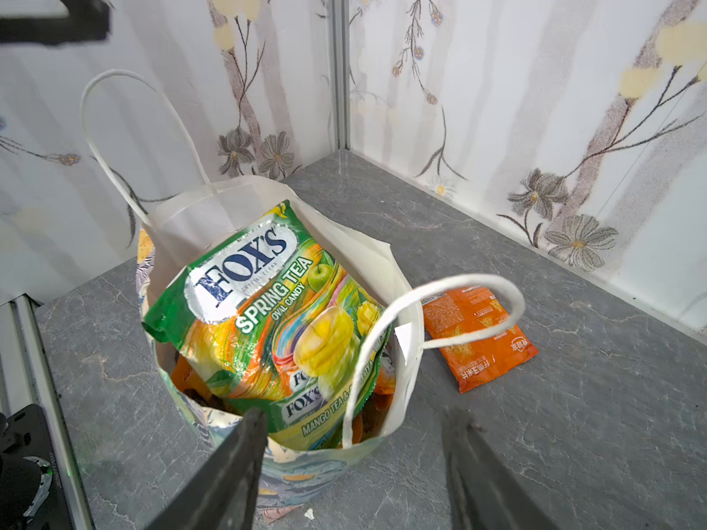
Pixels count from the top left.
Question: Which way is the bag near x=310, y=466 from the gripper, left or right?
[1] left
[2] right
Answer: [1] left

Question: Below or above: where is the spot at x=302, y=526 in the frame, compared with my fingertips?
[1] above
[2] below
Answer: [2] below

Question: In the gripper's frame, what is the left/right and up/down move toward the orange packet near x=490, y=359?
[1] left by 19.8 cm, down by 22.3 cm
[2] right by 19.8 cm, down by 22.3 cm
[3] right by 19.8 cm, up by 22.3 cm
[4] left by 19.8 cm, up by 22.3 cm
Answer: [2] right by 19.8 cm, down by 22.3 cm

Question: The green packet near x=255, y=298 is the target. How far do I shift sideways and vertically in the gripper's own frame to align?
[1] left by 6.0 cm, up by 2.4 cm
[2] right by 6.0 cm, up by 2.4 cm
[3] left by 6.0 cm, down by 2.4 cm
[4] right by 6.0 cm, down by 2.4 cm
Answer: [3] left by 6.0 cm, down by 2.4 cm

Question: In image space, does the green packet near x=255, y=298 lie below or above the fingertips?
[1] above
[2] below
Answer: [1] above

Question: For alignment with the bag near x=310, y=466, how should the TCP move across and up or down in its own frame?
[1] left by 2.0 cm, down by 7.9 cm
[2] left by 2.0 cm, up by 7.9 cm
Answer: [1] left by 2.0 cm, down by 7.9 cm

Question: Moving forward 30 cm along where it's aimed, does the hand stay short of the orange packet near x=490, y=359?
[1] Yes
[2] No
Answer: [2] No

